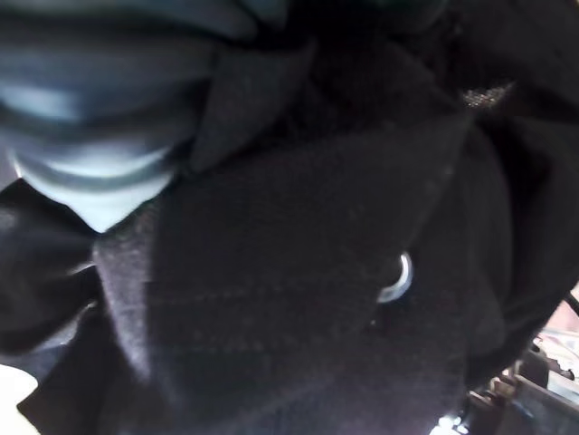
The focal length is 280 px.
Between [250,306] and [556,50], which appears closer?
[250,306]

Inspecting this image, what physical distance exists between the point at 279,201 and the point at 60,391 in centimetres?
7.3

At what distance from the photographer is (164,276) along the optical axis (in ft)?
0.199

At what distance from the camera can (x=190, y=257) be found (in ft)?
0.195

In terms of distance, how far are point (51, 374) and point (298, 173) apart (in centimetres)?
8.1

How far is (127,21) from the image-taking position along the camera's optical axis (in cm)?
4.2

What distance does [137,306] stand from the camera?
0.062 m

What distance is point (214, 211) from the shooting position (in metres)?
0.059

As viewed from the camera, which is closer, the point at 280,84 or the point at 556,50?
the point at 280,84

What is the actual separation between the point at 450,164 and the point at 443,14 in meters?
0.049

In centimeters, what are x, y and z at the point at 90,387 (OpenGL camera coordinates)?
(-4.7, -4.0, -7.3)

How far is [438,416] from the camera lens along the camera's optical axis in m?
0.068

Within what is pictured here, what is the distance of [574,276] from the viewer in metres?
0.090

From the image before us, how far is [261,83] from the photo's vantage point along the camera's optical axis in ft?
0.176

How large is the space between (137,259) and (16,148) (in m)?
0.029

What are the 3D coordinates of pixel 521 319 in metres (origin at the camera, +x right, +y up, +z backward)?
(0.081, -0.029, -0.094)

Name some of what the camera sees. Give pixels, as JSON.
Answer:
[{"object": "small metal ring", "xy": [396, 277]}]
